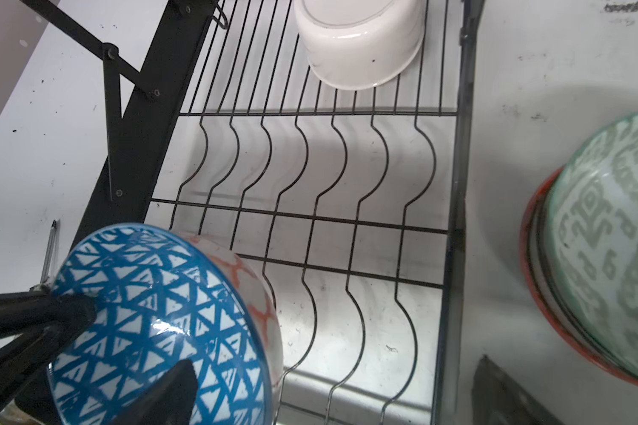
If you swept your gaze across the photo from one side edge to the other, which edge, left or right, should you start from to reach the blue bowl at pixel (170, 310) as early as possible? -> Left
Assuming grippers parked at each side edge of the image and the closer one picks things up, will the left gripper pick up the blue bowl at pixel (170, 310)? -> Yes
